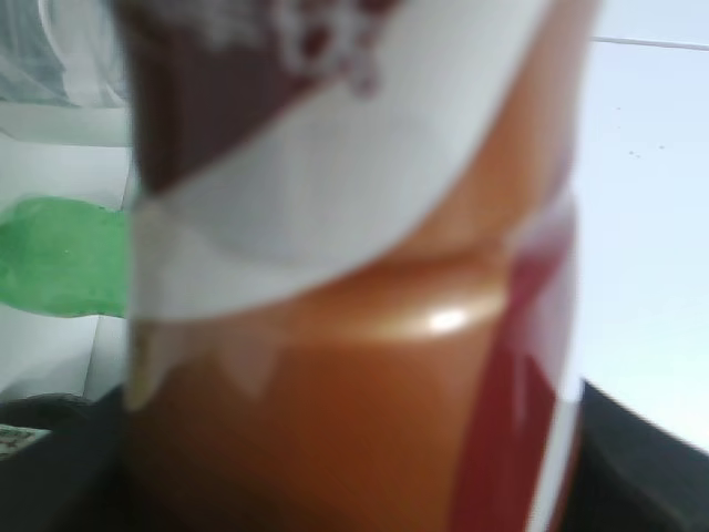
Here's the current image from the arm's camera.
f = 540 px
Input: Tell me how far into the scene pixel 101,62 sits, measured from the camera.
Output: 0.147 metres
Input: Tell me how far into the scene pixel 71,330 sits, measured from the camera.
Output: 0.299 metres
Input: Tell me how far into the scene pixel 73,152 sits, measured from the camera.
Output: 0.315 metres
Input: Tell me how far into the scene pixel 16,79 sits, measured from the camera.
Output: 0.147 metres
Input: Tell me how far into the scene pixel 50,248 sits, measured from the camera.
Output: 0.254 metres
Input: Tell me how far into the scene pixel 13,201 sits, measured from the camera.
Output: 0.271 metres
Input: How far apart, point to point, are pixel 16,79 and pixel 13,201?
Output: 0.147 metres
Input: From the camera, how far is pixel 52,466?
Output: 0.068 metres
